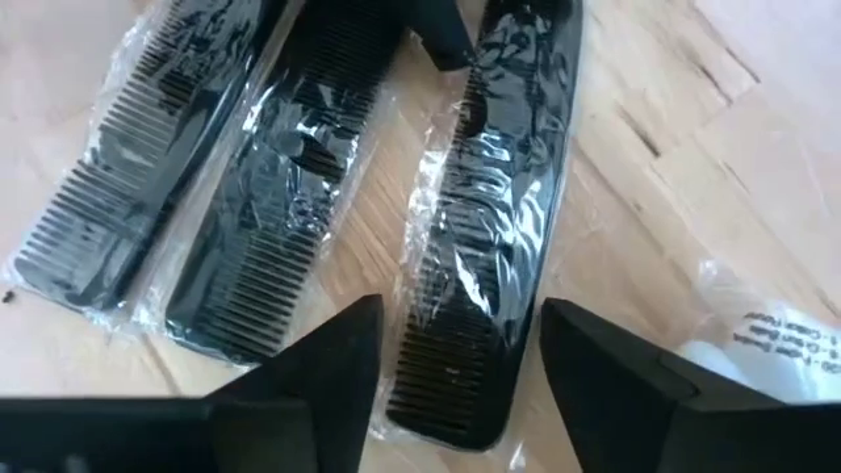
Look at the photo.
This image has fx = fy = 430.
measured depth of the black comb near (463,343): 9.3 cm
